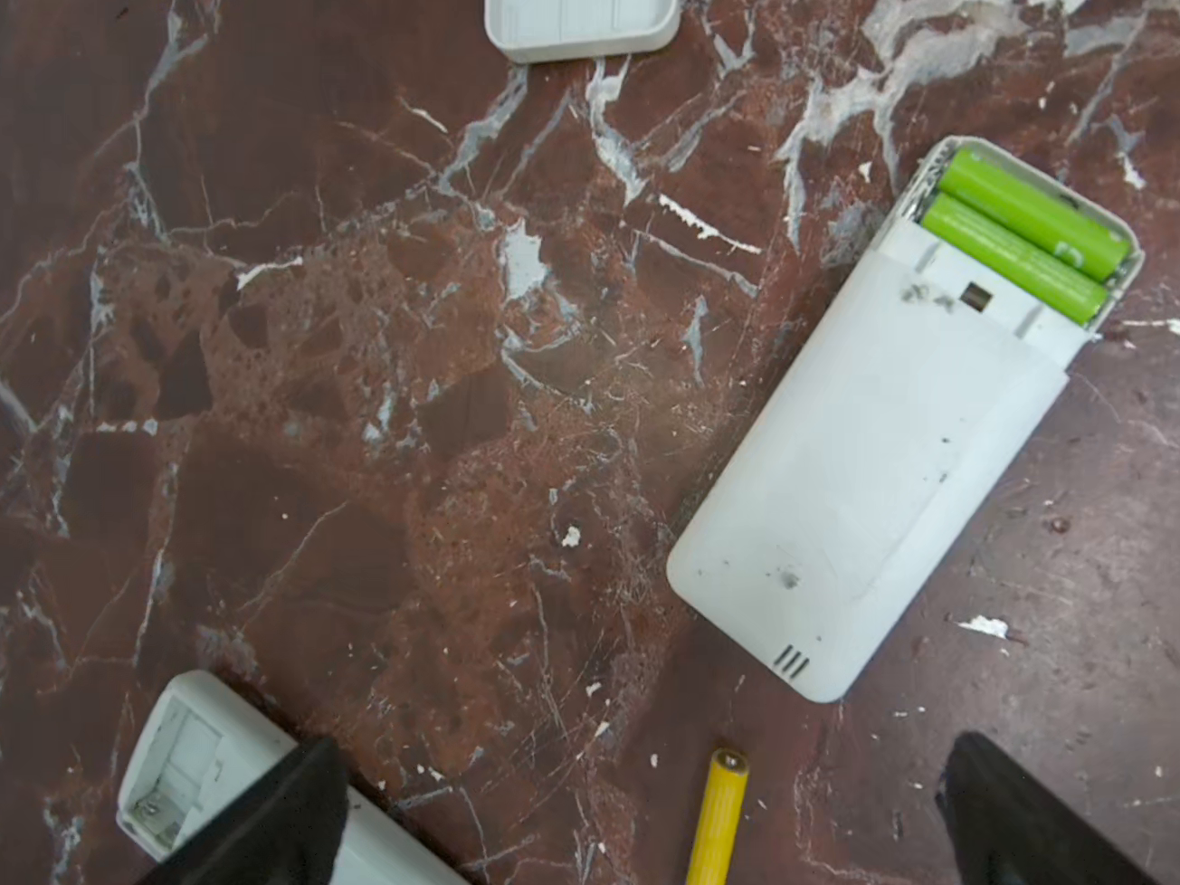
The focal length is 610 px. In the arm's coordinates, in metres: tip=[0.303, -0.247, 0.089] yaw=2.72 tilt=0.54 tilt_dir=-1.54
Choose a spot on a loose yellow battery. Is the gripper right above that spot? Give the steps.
Loose yellow battery: pixel (714, 837)
Going straight down, the gripper lands at: (711, 619)
Error right in the picture ≈ 0.002 m
Error up in the picture ≈ -0.053 m
Picture right, in the arm's axes = (cos(yaw), sin(yaw)) = (cos(2.72), sin(2.72)) = (-0.912, 0.409)
Picture up, in the arm's axes = (-sin(yaw), cos(yaw)) = (-0.409, -0.912)
Move = error right × picture right + error up × picture up = 0.002 × (-0.912, 0.409) + (-0.053) × (-0.409, -0.912) = (0.020, 0.049) m
Target = tip + move = (0.303, -0.247) + (0.020, 0.049) = (0.323, -0.198) m
Distance to move = √(0.020² + 0.049²) = 0.053 m
Lined up (within 0.02 m)? 0.053 ≥ 0.02, so no
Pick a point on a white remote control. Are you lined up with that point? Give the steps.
White remote control: pixel (862, 484)
Going straight down, the gripper lands at: (711, 619)
Error right in the picture ≈ 0.039 m
Error up in the picture ≈ 0.037 m
Picture right, in the arm's axes = (cos(yaw), sin(yaw)) = (cos(2.72), sin(2.72)) = (-0.912, 0.409)
Picture up, in the arm's axes = (-sin(yaw), cos(yaw)) = (-0.409, -0.912)
Move = error right × picture right + error up × picture up = 0.039 × (-0.912, 0.409) + 0.037 × (-0.409, -0.912) = (-0.051, -0.018) m
Target = tip + move = (0.303, -0.247) + (-0.051, -0.018) = (0.252, -0.265) m
Distance to move = √((-0.051)² + (-0.018)²) = 0.054 m
Lined up (within 0.02 m)? 0.054 ≥ 0.02, so no
